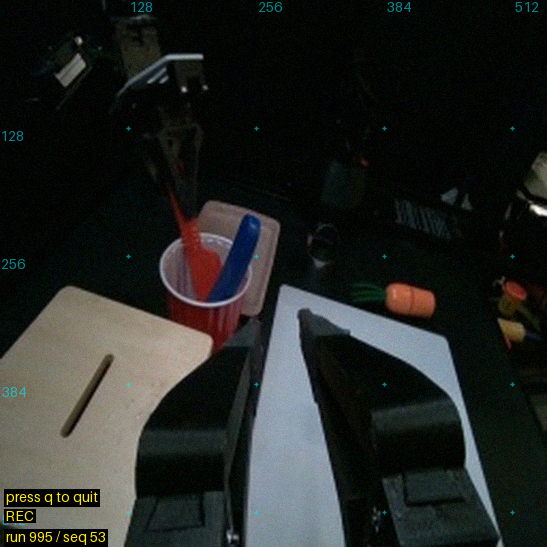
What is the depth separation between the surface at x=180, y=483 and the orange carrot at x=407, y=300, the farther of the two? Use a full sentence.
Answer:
The difference in camera distance, the orange carrot at x=407, y=300 minus the surface at x=180, y=483, is 44.8 centimeters.
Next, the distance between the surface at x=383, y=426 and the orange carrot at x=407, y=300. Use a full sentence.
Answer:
The direct distance between the surface at x=383, y=426 and the orange carrot at x=407, y=300 works out to 48.1 centimeters.
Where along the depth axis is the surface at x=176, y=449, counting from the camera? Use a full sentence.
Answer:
The surface at x=176, y=449 has a depth from the camera of 7.0 centimeters.
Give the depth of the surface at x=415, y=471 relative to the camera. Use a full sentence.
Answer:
The estimated depth of the surface at x=415, y=471 from the camera is 7.1 centimeters.
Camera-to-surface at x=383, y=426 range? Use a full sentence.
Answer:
The surface at x=383, y=426 lies at roughly 7.2 centimeters from the camera.
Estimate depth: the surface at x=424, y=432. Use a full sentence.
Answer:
From the lens, the surface at x=424, y=432 is about 7.1 centimeters away.
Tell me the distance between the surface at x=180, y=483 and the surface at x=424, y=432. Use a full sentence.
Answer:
The vector from the surface at x=180, y=483 to the surface at x=424, y=432 has a length of 5.2 centimeters.
